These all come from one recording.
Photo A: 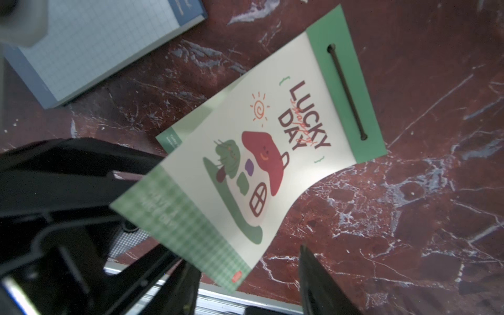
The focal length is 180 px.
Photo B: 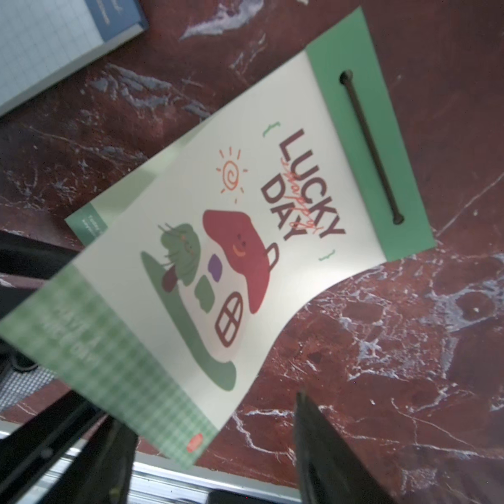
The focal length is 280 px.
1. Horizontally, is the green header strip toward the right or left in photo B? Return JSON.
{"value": "right"}
